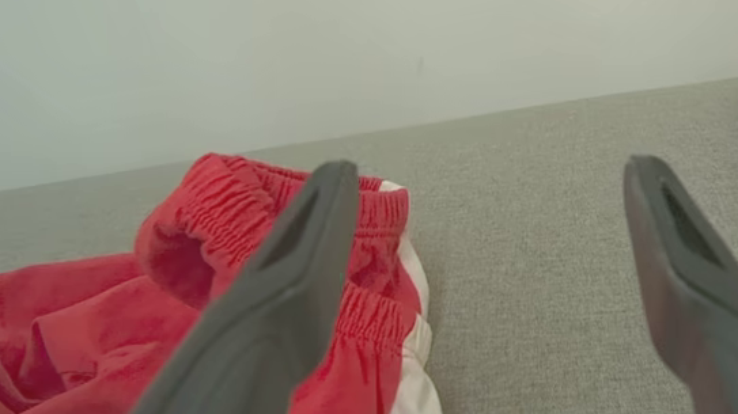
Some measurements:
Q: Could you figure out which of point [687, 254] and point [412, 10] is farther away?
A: It would be point [412, 10].
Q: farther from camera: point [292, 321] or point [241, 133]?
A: point [241, 133]
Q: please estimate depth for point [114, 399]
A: About 9.7 in.
